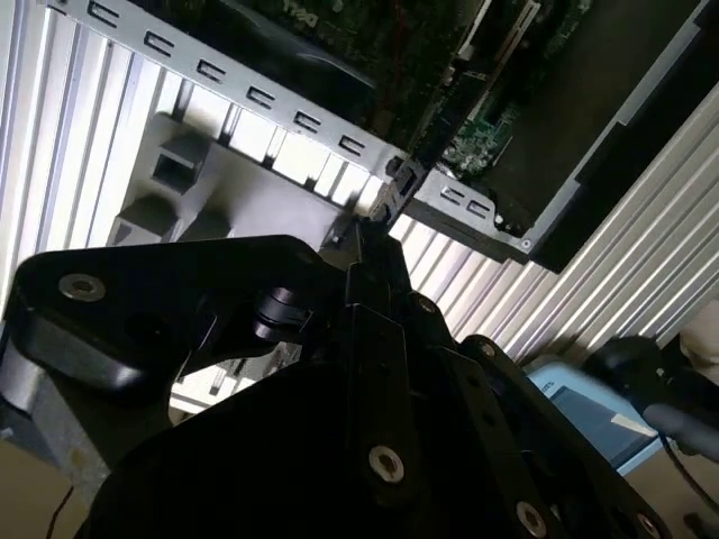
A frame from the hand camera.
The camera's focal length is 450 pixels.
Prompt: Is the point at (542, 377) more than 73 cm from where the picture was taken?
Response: No.

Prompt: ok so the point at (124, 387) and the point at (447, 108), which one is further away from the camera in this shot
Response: The point at (447, 108).

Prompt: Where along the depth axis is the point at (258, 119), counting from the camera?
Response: About 35.5 cm.

